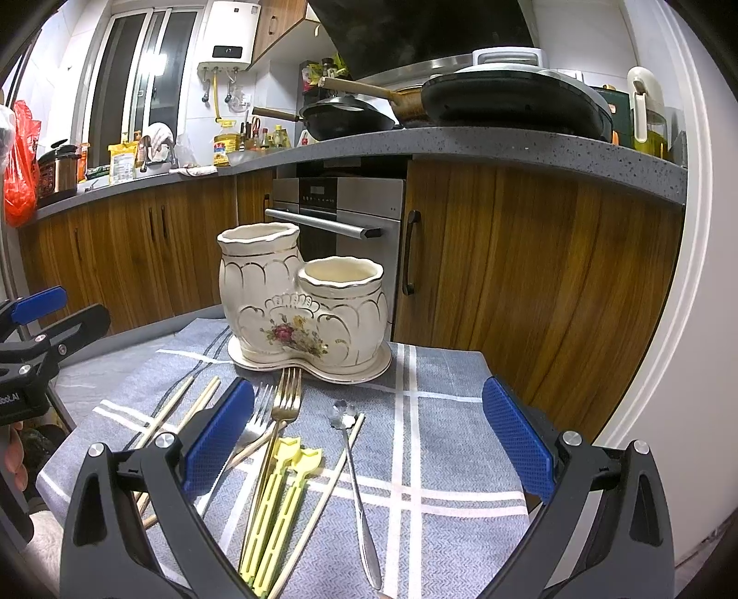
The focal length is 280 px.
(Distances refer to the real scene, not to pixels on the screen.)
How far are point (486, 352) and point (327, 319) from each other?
29.4 cm

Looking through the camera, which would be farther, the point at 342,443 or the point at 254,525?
the point at 342,443

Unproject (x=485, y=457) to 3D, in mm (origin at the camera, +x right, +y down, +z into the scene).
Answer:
(103, 135, 203)

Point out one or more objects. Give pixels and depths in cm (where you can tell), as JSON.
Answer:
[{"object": "grey checked cloth", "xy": [438, 443], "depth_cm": 22.2}, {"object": "flower-headed spoon", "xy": [359, 502], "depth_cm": 16.9}, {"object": "silver fork", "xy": [258, 415]}, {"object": "gold fork", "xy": [284, 406], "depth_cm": 25.6}, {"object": "cream ceramic holder", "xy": [300, 314], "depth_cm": 25.3}]

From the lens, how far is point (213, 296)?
1.317 meters

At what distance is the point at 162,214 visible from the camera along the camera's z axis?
0.992 m

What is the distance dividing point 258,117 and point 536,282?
68.63 inches

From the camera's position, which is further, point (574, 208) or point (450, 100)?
point (450, 100)

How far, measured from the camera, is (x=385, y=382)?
298 millimetres

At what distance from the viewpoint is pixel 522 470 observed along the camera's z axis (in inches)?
2.72

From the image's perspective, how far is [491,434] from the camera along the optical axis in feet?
0.741

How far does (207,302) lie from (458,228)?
1.320 metres

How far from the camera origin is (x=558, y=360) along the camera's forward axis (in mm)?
322

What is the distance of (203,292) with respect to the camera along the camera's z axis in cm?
127.1

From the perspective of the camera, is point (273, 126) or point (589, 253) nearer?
point (589, 253)

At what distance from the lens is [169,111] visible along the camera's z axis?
1.203 metres

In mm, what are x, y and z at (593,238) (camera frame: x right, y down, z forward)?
(273, -76, 254)

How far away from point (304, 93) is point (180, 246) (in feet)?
3.604
